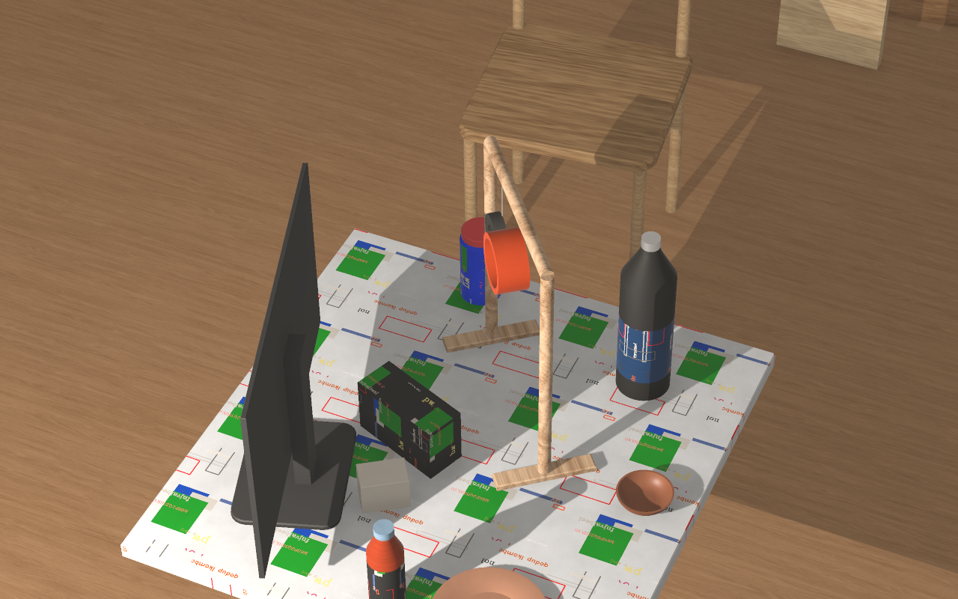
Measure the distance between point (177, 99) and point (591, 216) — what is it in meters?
1.127

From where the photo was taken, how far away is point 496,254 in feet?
10.734

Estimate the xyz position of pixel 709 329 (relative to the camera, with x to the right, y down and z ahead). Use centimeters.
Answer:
(51.7, 6.6, 500.9)

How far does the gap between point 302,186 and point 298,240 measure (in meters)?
0.082

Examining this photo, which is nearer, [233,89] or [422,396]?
[422,396]

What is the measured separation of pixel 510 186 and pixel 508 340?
0.440m

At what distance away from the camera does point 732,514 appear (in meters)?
4.607

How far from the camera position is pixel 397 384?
3.469m

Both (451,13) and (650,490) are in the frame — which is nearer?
(650,490)

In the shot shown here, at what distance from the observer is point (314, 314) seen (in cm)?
354.5

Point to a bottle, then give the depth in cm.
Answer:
(646,322), 345.8 cm

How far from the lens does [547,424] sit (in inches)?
132.75

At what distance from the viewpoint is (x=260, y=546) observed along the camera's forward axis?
10.408 ft

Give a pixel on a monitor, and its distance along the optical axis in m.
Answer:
(280,406), 3.267 m

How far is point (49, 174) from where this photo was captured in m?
5.423

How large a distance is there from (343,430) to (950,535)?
5.234ft

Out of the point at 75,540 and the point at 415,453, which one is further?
the point at 75,540

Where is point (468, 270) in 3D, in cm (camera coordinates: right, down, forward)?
(-1.7, -4.8, 368.9)

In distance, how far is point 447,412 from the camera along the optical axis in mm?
3424
